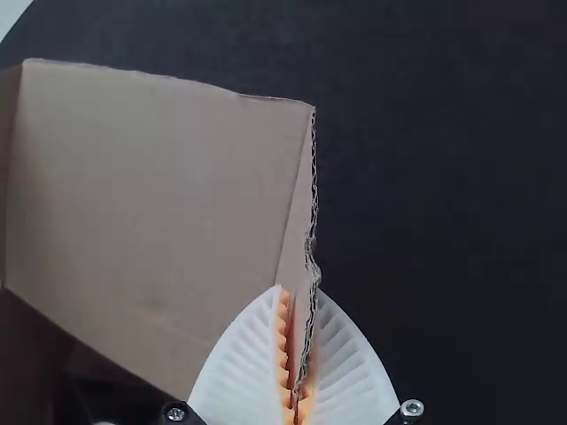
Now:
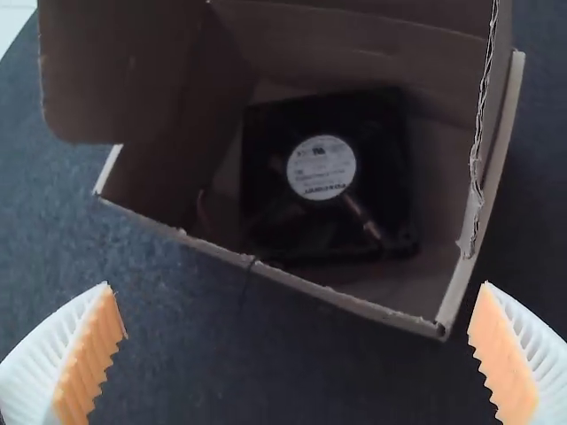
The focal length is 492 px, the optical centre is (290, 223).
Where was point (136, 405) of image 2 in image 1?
out of view
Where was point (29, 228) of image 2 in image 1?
out of view
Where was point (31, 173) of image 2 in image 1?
out of view
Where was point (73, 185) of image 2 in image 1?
out of view
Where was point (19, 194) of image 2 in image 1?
out of view
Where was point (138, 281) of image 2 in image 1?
out of view
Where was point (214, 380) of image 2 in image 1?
out of view
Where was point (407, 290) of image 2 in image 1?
out of view
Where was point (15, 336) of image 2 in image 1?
out of view
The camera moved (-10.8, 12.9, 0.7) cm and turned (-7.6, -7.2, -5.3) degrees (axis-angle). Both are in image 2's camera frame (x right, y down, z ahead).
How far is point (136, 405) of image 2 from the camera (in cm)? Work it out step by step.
Same point in image 1: out of view, so can't triangulate
Depth ~ 28.3 cm
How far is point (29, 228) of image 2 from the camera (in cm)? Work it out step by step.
Same point in image 1: out of view, so can't triangulate
Depth ~ 35.7 cm
